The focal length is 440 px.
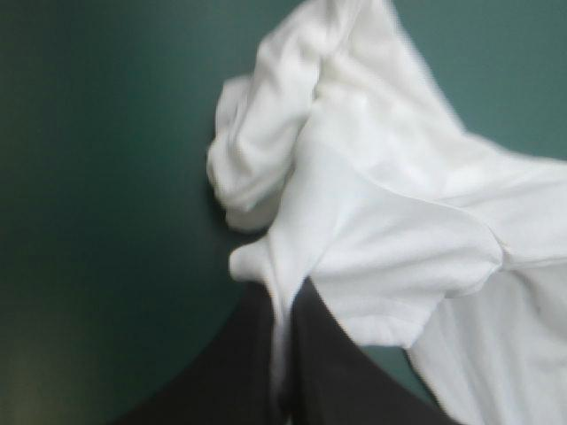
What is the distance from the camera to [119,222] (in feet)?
1.001

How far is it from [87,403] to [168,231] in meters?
0.120

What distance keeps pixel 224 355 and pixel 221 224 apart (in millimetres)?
241

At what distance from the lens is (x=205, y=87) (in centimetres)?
32.8

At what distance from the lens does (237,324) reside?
90 mm

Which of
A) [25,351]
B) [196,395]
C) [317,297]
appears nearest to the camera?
[196,395]

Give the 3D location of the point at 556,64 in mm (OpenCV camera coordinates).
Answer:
(241, -110, 385)

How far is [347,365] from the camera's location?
0.075 m

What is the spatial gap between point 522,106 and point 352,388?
1.229ft

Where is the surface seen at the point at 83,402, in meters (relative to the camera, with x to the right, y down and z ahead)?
(-0.126, 0.136, 0.284)

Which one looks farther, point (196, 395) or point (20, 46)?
point (20, 46)

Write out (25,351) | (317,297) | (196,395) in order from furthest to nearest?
(25,351)
(317,297)
(196,395)

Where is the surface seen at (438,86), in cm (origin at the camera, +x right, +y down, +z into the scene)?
(13.0, -8.6, 36.2)

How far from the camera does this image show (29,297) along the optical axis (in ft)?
0.947

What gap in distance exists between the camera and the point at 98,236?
0.302m

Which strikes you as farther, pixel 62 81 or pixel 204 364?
pixel 62 81

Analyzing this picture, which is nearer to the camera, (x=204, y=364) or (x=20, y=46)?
(x=204, y=364)

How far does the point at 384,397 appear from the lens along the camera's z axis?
6.5cm

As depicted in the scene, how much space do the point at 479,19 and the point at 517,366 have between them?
27.7cm

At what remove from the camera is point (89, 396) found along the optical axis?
285mm

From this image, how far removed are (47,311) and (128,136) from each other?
5.04 inches

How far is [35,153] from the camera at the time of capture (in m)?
0.302

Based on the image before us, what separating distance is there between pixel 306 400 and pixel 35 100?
0.311 meters
